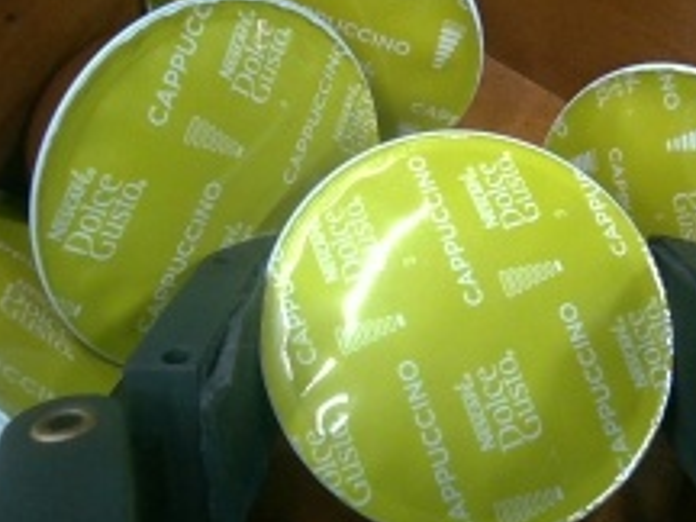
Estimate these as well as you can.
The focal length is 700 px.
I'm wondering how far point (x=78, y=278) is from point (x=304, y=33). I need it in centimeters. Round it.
4 cm
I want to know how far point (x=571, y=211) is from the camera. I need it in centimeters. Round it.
8 cm
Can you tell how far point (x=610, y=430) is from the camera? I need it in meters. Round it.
0.08 m
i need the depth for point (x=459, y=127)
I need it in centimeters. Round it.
14 cm
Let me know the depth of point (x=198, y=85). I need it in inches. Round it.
3 in
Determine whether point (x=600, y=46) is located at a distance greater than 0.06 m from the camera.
yes
